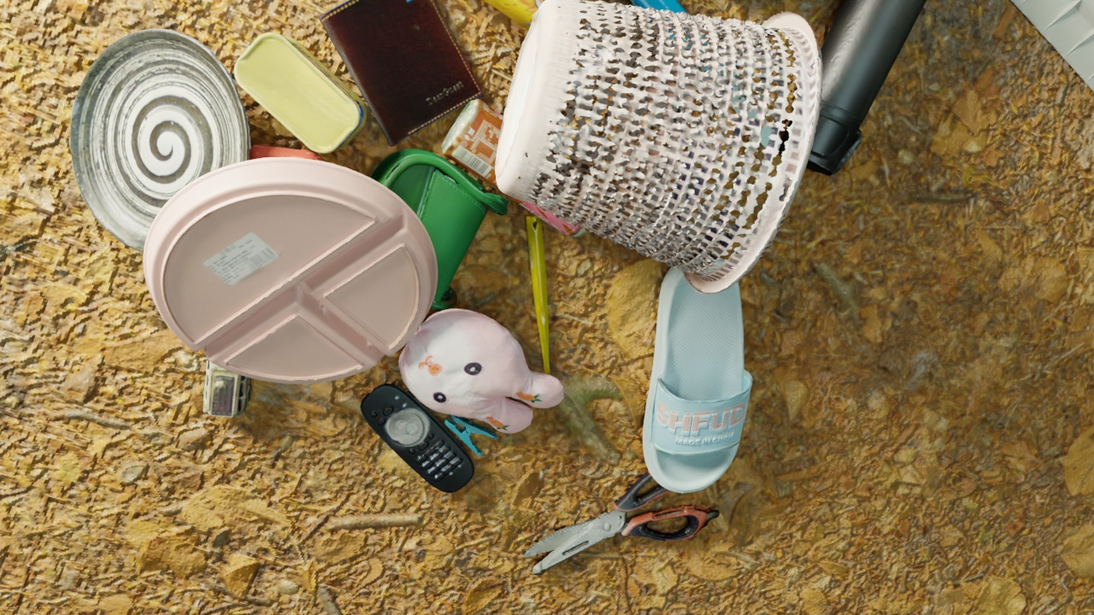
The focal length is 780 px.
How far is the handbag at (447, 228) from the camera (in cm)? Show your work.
Opposite edges: (371, 175), (475, 236)
True size: about 10.8 cm
Size in the image = sqrt((475 - 371)^2 + (236 - 175)^2) = 121 px
Distance from the camera = focal length * true size / size in the image = 780 * 10.8 / 121 = 69.6 cm
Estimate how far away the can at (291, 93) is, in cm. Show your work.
Opposite edges: (248, 46), (350, 139)
True size: about 11.3 cm
Size in the image = sqrt((350 - 248)^2 + (139 - 46)^2) = 138 px
Distance from the camera = focal length * true size / size in the image = 780 * 11.3 / 138 = 63.9 cm
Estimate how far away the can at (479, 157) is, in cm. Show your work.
Opposite edges: (444, 139), (584, 232)
True size: about 15.1 cm
Size in the image = sqrt((584 - 444)^2 + (232 - 139)^2) = 168 px
Distance from the camera = focal length * true size / size in the image = 780 * 15.1 / 168 = 70.1 cm
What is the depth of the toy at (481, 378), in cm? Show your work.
Opposite edges: (422, 322), (528, 426)
True size: about 14.0 cm
Size in the image = sqrt((528 - 422)^2 + (426 - 322)^2) = 148 px
Distance from the camera = focal length * true size / size in the image = 780 * 14.0 / 148 = 73.8 cm
